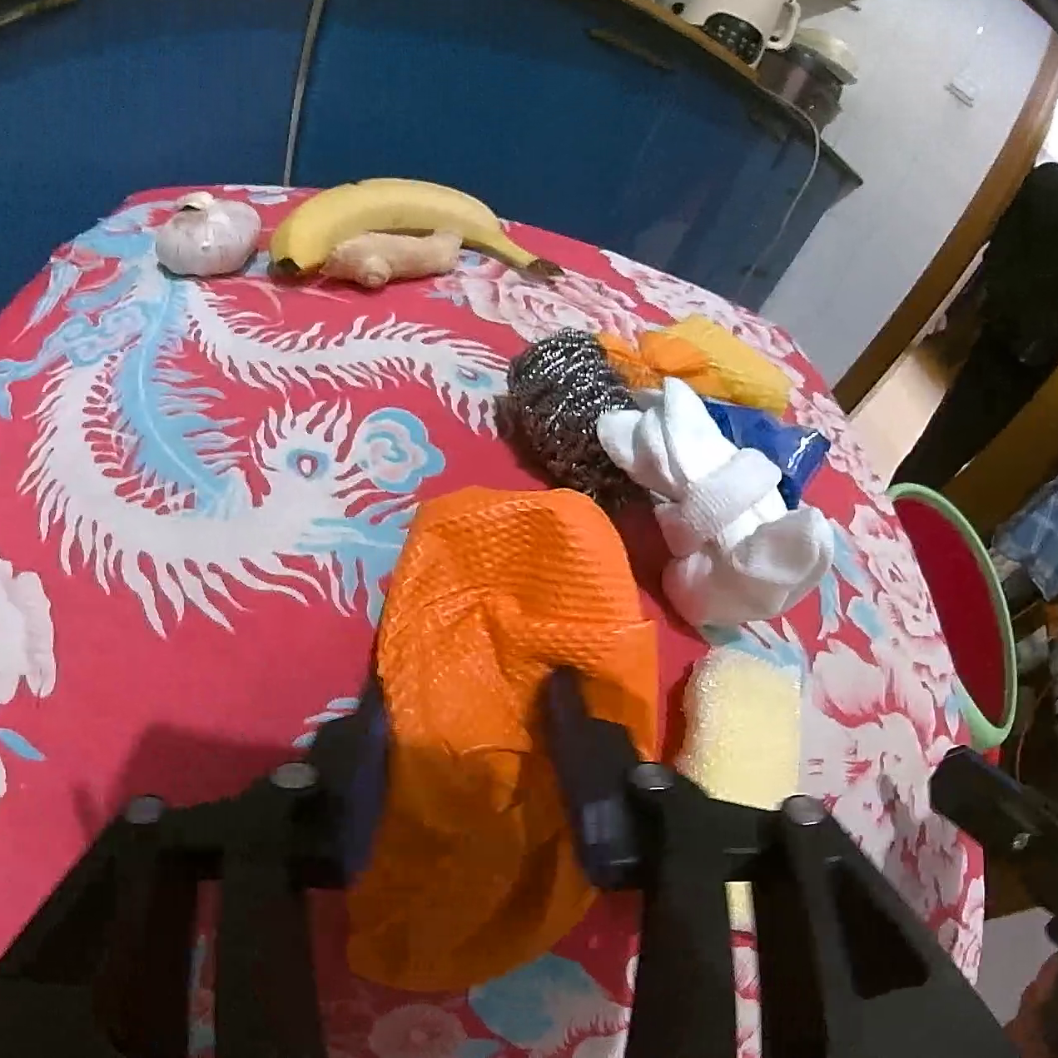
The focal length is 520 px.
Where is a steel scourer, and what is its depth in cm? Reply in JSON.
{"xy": [566, 401], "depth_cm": 16.1}
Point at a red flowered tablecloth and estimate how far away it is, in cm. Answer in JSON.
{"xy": [116, 476], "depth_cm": 13.7}
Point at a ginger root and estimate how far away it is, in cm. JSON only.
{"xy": [391, 260], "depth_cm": 21.8}
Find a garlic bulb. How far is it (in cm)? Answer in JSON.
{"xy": [208, 235], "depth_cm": 18.2}
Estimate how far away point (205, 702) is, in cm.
11.2
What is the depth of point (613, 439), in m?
0.151
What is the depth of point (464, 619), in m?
0.120
